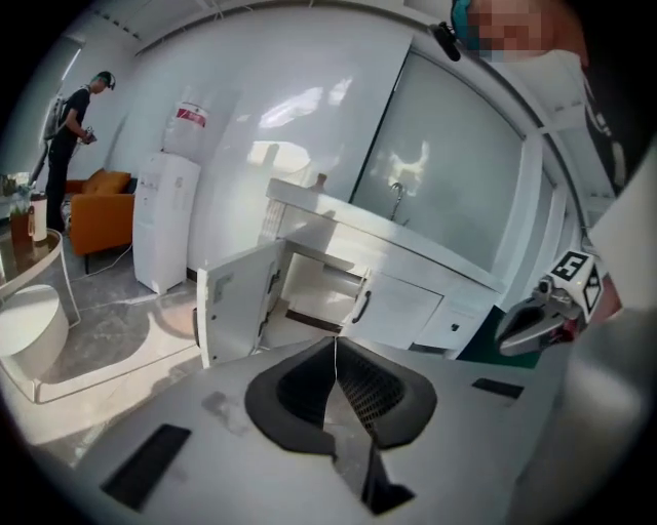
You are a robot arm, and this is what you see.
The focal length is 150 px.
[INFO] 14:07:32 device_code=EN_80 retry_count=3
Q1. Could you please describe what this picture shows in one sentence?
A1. A fisheye view from a gripper shows a bright room with a white cabinet whose door is open, a water dispenser, an orange chair and a person standing at the left.

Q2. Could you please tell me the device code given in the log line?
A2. The device code in the log line is EN_80.

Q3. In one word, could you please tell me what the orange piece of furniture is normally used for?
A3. Sitting

Q4. From where the camera stands, is the spot at column 340, row 188 or the black handle seen at column 361, row 307 closer?
A4. The black handle seen at column 361, row 307.

Q5. Quick one: depth of the spot at column 286, row 330? No need to be exact.
A5. About 68 cm.

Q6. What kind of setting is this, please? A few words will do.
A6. A bright indoor room

Q7. depth from camera for the spot at column 236, row 148
No need to be exact.
A7. About 74 cm.

